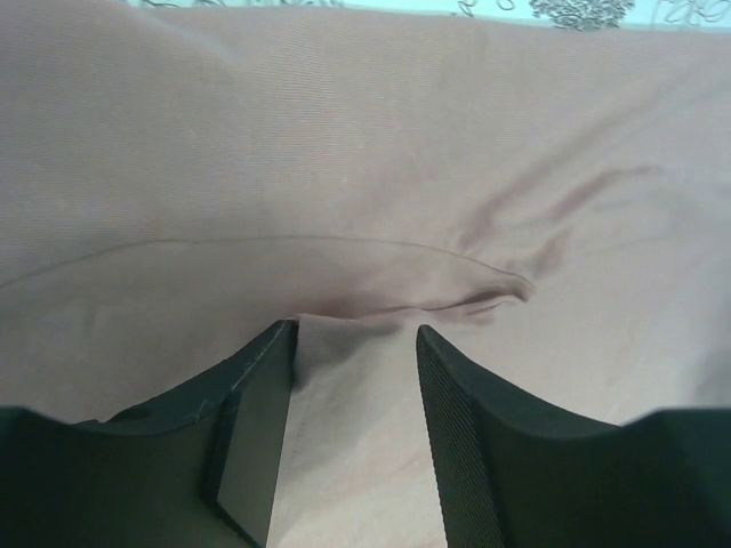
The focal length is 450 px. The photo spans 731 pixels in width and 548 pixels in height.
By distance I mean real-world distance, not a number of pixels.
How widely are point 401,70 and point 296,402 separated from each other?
126mm

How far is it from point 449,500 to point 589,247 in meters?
0.176

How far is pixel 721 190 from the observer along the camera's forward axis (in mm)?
266

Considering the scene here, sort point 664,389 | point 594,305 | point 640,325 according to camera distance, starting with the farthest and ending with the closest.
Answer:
point 664,389, point 640,325, point 594,305

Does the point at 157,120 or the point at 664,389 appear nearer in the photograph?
the point at 157,120

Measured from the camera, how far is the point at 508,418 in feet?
0.230

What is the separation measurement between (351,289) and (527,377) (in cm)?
12.4

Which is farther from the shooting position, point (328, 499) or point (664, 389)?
point (664, 389)

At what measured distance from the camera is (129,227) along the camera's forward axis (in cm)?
12.7

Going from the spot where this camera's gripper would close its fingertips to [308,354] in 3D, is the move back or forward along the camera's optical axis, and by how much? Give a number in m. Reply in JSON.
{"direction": "forward", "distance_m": 0.020}

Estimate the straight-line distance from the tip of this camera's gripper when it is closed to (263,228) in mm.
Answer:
45

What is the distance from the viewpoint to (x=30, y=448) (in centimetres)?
3.6

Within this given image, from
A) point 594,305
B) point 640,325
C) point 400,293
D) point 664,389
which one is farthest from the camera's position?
point 664,389

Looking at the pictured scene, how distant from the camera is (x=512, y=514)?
6.2 cm

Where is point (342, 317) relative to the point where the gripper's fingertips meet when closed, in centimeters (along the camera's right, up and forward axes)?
(-0.4, 0.3, 2.1)

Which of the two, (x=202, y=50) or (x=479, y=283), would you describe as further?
(x=479, y=283)

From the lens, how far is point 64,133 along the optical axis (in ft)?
0.372

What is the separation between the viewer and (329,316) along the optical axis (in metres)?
0.168

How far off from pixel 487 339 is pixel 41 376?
0.175 metres

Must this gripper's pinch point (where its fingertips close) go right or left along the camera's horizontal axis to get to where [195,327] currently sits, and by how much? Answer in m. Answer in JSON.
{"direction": "left", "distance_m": 0.051}

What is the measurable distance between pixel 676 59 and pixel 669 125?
30 mm

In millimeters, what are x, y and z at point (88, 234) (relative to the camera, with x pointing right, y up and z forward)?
(-74, 12, 123)

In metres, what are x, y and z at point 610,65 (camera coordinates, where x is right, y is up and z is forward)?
(0.110, 0.092, 0.192)

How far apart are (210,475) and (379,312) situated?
11.5cm

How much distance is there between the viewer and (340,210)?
0.156 metres

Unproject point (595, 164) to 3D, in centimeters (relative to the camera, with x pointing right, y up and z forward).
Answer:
(11.2, 5.3, 20.8)

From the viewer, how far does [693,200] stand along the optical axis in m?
0.256
